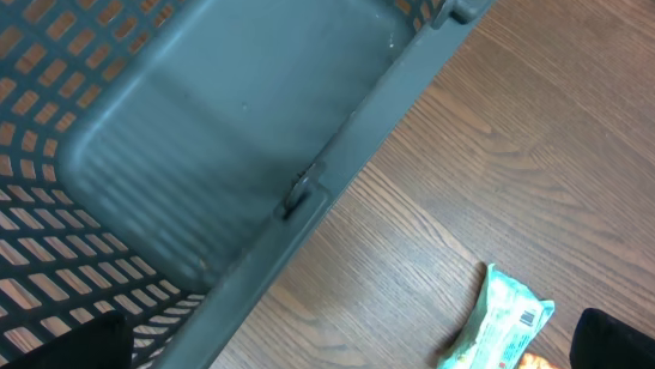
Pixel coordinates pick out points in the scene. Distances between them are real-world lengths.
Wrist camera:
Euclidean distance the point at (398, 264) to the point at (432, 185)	9.4 cm.
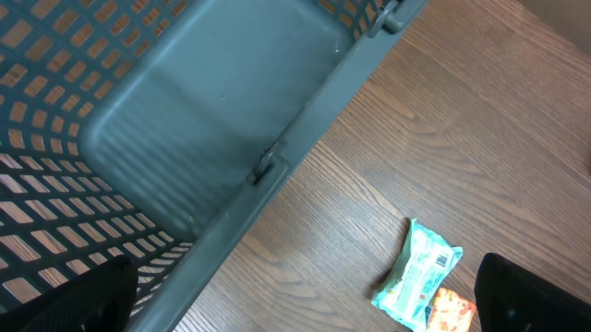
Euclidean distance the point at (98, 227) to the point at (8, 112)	14.6 cm.
